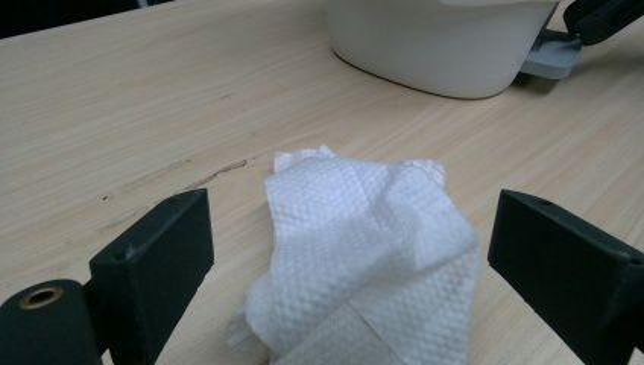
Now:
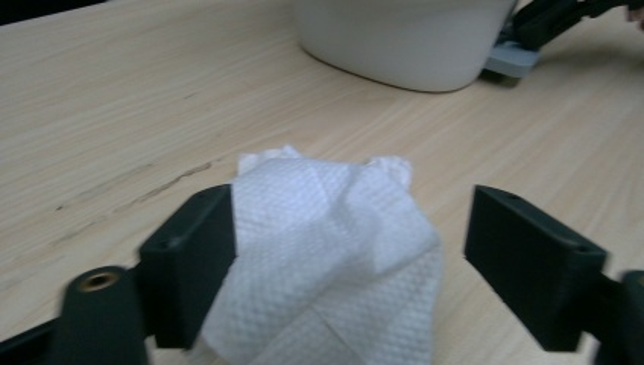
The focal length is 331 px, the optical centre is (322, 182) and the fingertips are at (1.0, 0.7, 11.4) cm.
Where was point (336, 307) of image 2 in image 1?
[372, 304]
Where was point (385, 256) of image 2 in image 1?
[425, 254]
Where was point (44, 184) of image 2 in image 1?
[91, 175]
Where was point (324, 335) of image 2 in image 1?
[360, 330]
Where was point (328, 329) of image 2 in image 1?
[365, 324]
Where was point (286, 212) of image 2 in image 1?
[325, 208]
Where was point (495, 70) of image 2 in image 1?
[532, 73]
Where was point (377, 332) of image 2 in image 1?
[413, 329]
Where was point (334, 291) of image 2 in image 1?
[372, 287]
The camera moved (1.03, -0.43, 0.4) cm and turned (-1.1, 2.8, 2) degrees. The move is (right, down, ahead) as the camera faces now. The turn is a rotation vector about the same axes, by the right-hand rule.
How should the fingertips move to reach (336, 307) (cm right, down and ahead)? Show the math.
In image 1: (372, 304)
Lens distortion: small
With the camera's turn undone = (372, 304) rotated by (1.1, -2.8, -2) degrees = (359, 295)
Disparity in x = 359 − 336 = 23 px
Pixels from centre = 359 − 322 = 37 px
Depth = (focal length × move right − pixels from centre × move ahead) ÷ disparity = (331 × 1.03 − 37 × 0.4) ÷ 23 = (340.93 − 14.8) ÷ 23 = 326.13 ÷ 23 = 14.2 cm
Right of the camera = (x − centre x) × depth ÷ focal length = (336 − 322) × 14.2 ÷ 331 = 0.6 cm
Down from the camera = (y − centre y) × depth ÷ focal length = (307 − 182) × 14.2 ÷ 331 = 5.4 cm
From the fingertips = (right, down, depth) − fingertips = (0.6, 5.4, 14.2) − (1.0, 0.7, 11.4) = (-0.4, 4.7, 2.8) cm
Between the fingers? no
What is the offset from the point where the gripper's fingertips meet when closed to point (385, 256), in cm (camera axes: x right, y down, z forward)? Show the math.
In image 1: (425, 254)
Lens distortion: small
With the camera's turn undone = (425, 254) rotated by (1.1, -2.8, -2) degrees = (409, 243)
Disparity in x = 409 − 385 = 24 px
Pixels from centre = 409 − 322 = 87 px
Depth = (focal length × move right − pixels from centre × move ahead) ÷ disparity = (331 × 1.03 − 87 × 0.4) ÷ 24 = (340.93 − 34.8) ÷ 24 = 306.13 ÷ 24 = 12.8 cm
Right of the camera = (x − centre x) × depth ÷ focal length = (385 − 322) × 12.8 ÷ 331 = 2.4 cm
Down from the camera = (y − centre y) × depth ÷ focal length = (256 − 182) × 12.8 ÷ 331 = 2.9 cm
From the fingertips = (right, down, depth) − fingertips = (2.4, 2.9, 12.8) − (1.0, 0.7, 11.4) = (1.4, 2.2, 1.4) cm
Between the fingers? no
